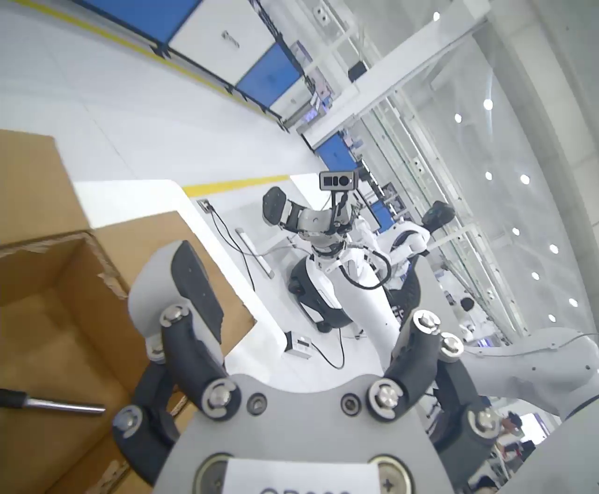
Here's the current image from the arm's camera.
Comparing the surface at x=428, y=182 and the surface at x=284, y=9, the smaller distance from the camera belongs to the surface at x=284, y=9.
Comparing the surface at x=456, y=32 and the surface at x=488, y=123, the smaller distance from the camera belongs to the surface at x=456, y=32.
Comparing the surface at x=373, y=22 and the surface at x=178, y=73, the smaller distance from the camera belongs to the surface at x=178, y=73.
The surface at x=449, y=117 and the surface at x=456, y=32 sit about 6 feet from each other.
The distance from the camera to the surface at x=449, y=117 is 17 feet.
